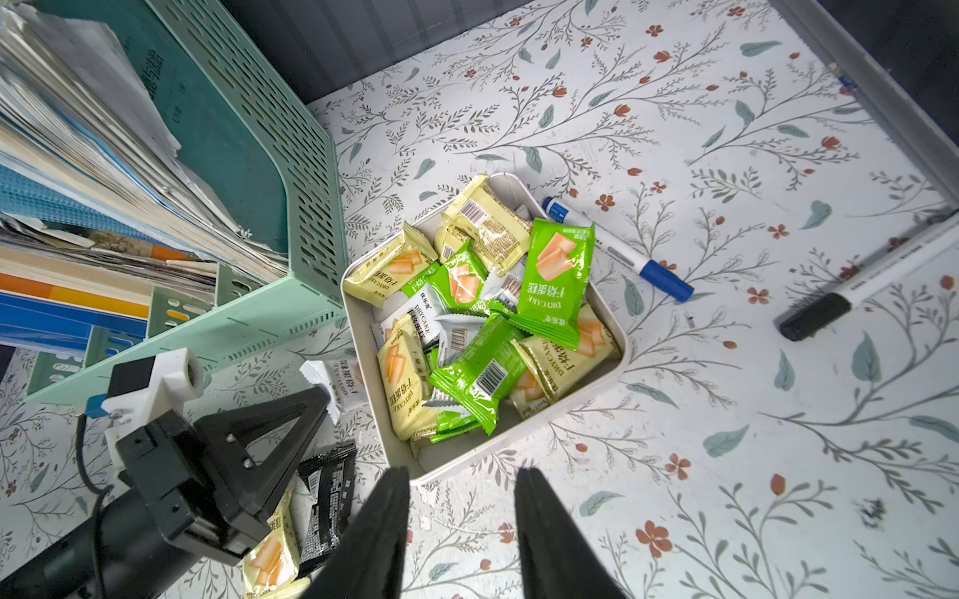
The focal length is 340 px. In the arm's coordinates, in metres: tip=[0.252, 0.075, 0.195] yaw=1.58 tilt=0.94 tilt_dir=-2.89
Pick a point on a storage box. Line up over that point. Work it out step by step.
Storage box: pixel (625, 347)
Going straight down, the gripper lands at: (541, 470)
Gap right in the picture ≈ 0.065 m
Gap up in the picture ≈ 0.068 m
Picture right, in the arm's axes = (cos(yaw), sin(yaw)) = (cos(1.58), sin(1.58)) = (-0.009, 1.000)
Picture up, in the arm's axes = (-sin(yaw), cos(yaw)) = (-1.000, -0.009)
Move = gap right × picture right + gap up × picture up = 0.065 × (-0.009, 1.000) + 0.068 × (-1.000, -0.009) = (-0.069, 0.064) m
New position = tip + move = (0.252, 0.075) + (-0.069, 0.064) = (0.183, 0.139) m
Distance to move = √((-0.069)² + 0.064²) = 0.094 m
Lined up before moving (within 0.02 m)? 0.094 ≥ 0.02, so no
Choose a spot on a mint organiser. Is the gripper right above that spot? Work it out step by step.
Mint organiser: pixel (249, 170)
Going straight down, the gripper lands at: (541, 470)
Gap right in the picture ≈ -0.214 m
Gap up in the picture ≈ 0.214 m
Picture right, in the arm's axes = (cos(yaw), sin(yaw)) = (cos(1.58), sin(1.58)) = (-0.009, 1.000)
Picture up, in the arm's axes = (-sin(yaw), cos(yaw)) = (-1.000, -0.009)
Move = gap right × picture right + gap up × picture up = -0.214 × (-0.009, 1.000) + 0.214 × (-1.000, -0.009) = (-0.212, -0.216) m
New position = tip + move = (0.252, 0.075) + (-0.212, -0.216) = (0.040, -0.141) m
Distance to move = √((-0.212)² + (-0.216)²) = 0.303 m
Lined up (within 0.02 m)? 0.303 ≥ 0.02, so no
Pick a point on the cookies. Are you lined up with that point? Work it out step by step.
Cookies: pixel (482, 322)
Going straight down, the gripper lands at: (541, 470)
Gap right in the picture ≈ -0.037 m
Gap up in the picture ≈ 0.104 m
Picture right, in the arm's axes = (cos(yaw), sin(yaw)) = (cos(1.58), sin(1.58)) = (-0.009, 1.000)
Picture up, in the arm's axes = (-sin(yaw), cos(yaw)) = (-1.000, -0.009)
Move = gap right × picture right + gap up × picture up = -0.037 × (-0.009, 1.000) + 0.104 × (-1.000, -0.009) = (-0.104, -0.038) m
New position = tip + move = (0.252, 0.075) + (-0.104, -0.038) = (0.148, 0.037) m
Distance to move = √((-0.104)² + (-0.038)²) = 0.111 m
Lined up (within 0.02 m)? 0.111 ≥ 0.02, so no
